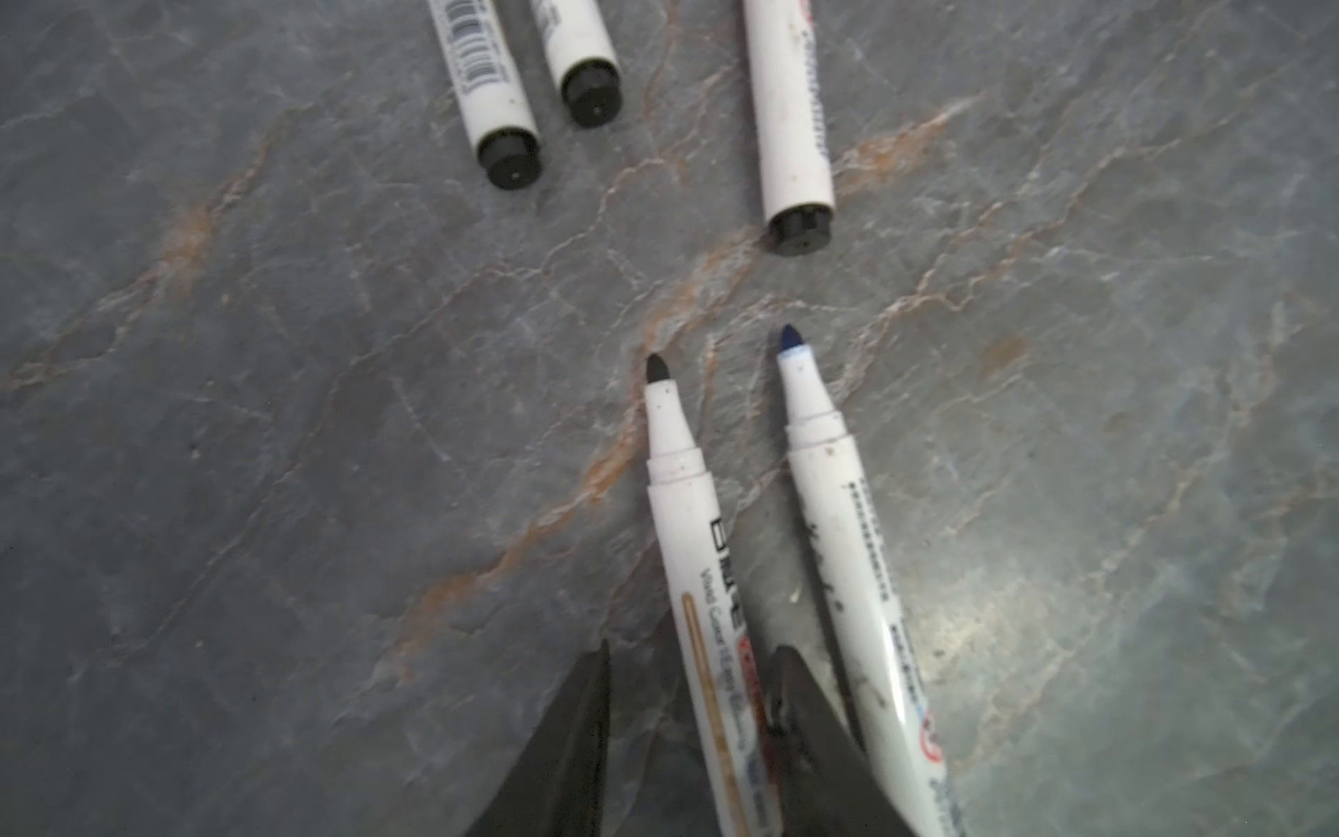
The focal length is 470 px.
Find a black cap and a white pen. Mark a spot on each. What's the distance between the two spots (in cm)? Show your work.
Black cap: pixel (509, 149), depth ~ 9.9 cm
White pen: pixel (895, 716), depth ~ 8.9 cm
Difference across the image ~ 13.0 cm
Depth difference = 9.9 - 8.9 = 1.0 cm
Straight-line distance = sqrt(difference across the image**2 + depth difference**2) = sqrt(13.0**2 + 1.0**2) = 13.0 cm
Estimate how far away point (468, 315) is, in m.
0.108
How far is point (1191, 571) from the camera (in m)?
0.102
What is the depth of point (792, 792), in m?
0.082
